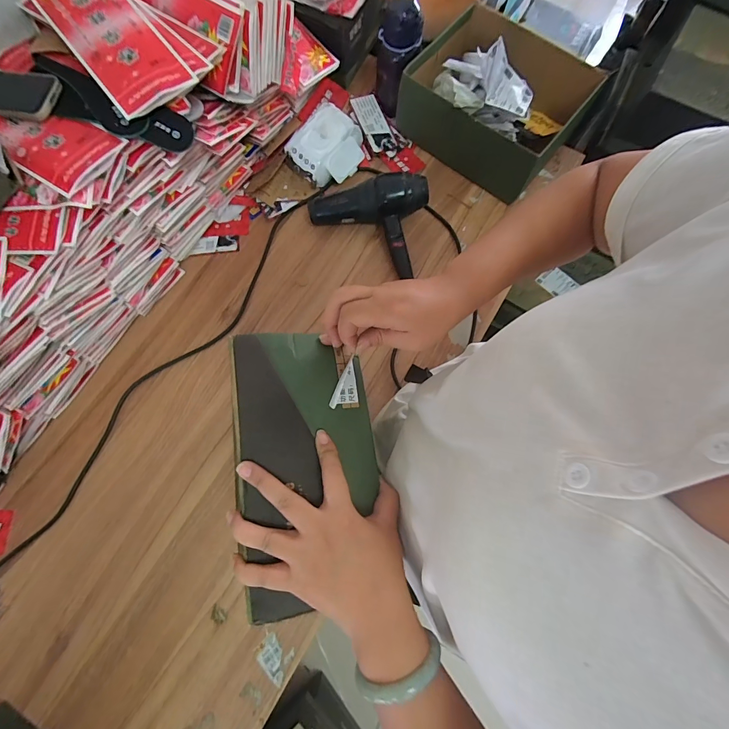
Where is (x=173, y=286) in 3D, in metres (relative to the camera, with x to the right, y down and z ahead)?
(-0.391, -0.159, 0.710)

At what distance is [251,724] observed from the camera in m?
0.53

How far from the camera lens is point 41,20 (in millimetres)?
550

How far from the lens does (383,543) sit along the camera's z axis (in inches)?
11.30

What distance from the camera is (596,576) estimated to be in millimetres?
152

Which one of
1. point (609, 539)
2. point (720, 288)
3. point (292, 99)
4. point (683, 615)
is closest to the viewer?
point (683, 615)

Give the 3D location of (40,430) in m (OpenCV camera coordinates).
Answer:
(-0.583, 0.120, 0.625)

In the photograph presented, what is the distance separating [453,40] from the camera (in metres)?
0.71

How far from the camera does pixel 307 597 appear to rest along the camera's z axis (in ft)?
0.90

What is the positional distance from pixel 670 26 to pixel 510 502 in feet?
3.69

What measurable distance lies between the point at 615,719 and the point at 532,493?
8.7 centimetres

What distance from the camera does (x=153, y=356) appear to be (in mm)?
663

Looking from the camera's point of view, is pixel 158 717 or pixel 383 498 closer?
pixel 383 498

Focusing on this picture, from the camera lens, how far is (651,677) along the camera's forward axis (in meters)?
0.13

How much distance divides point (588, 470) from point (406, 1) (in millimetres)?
830

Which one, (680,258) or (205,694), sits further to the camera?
(205,694)

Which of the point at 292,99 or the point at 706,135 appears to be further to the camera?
the point at 292,99

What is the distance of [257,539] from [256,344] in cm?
17.2

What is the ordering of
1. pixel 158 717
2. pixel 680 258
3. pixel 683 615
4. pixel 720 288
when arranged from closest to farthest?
pixel 683 615 < pixel 720 288 < pixel 680 258 < pixel 158 717

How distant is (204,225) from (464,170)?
570 millimetres

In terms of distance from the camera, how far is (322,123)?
2.312 feet

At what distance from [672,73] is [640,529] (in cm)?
90.1

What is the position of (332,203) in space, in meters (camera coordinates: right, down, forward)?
(-0.062, -0.317, 0.682)
